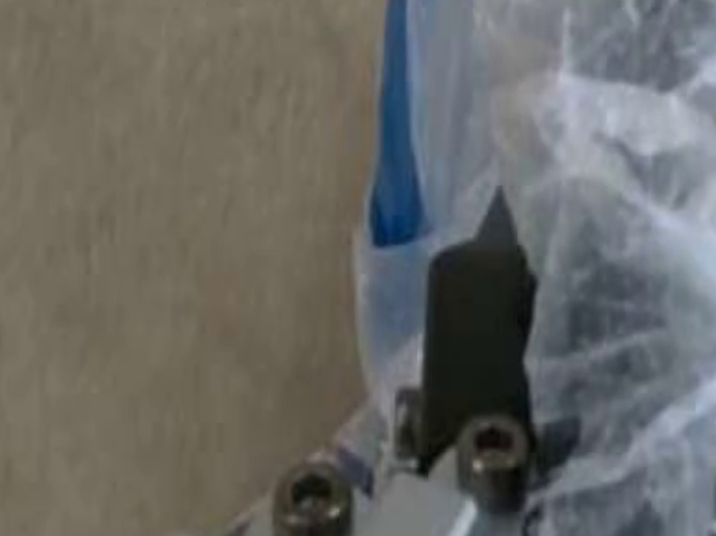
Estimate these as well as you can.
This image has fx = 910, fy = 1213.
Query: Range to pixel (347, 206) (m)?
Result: Maybe 0.435 m.
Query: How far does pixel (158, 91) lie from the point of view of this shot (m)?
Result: Roughly 0.419 m from the viewpoint.
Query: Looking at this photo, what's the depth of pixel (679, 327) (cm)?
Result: The camera is 9.9 cm from pixel (679, 327).
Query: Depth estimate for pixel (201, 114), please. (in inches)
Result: Maybe 16.6 in.
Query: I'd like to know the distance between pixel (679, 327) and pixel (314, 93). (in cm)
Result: They're about 35.0 cm apart.
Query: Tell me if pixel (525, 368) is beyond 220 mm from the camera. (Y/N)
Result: N
